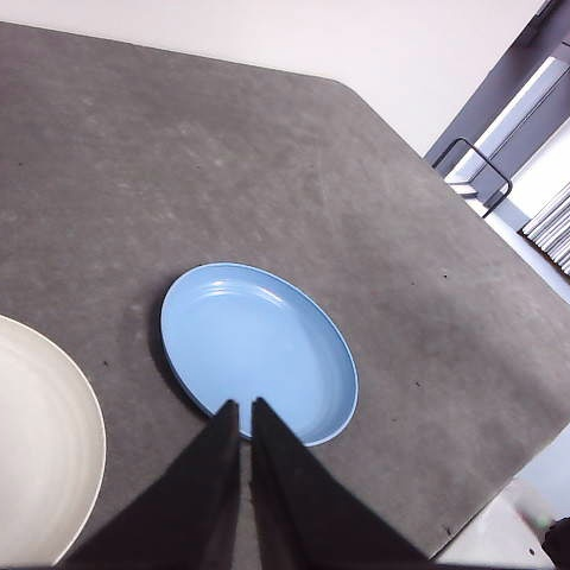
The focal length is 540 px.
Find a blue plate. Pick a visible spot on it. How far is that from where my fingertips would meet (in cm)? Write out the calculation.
Where the fingertips would meet: at (250, 415), depth ≈ 12.3 cm
Blue plate: at (246, 337), depth ≈ 51.1 cm
Ahead = object depth - fingertip depth = 51.1 - 12.3 = 38.8 cm
Right of the fingertips ≈ -0.1 cm
Down from the fingertips ≈ 2.0 cm
Distance = sqrt(ahead^2 + right^2 + down^2) = sqrt(38.8^2 + (-0.1)^2 + 2.0^2) = 38.9 cm
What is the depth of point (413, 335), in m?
0.66
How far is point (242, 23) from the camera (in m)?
0.93
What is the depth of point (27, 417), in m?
0.37
